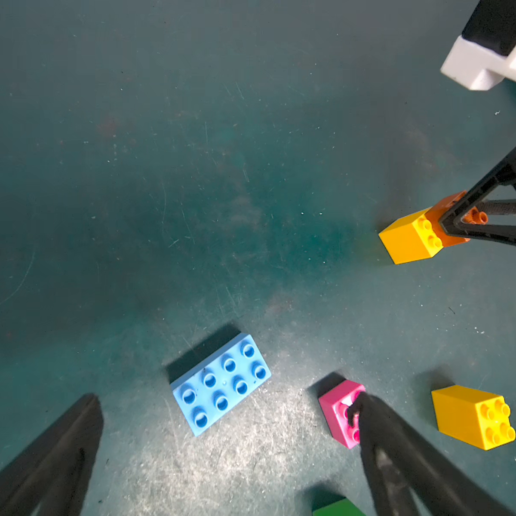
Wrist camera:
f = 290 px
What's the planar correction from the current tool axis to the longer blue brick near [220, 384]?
The in-plane displacement from the gripper axis to the longer blue brick near [220, 384] amounts to 0.6 cm to the left and 7.1 cm down.
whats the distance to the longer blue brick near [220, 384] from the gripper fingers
Around 10.0 cm to the longer blue brick near [220, 384].
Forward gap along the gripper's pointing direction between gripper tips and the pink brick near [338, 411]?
Close to 7.7 cm.
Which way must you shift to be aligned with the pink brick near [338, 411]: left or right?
Confirmed: right.
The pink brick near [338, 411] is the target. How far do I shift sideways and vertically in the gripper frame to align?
To center the pink brick near [338, 411] on the tool axis, the gripper moves 8.0 cm to the right and 10.6 cm down.
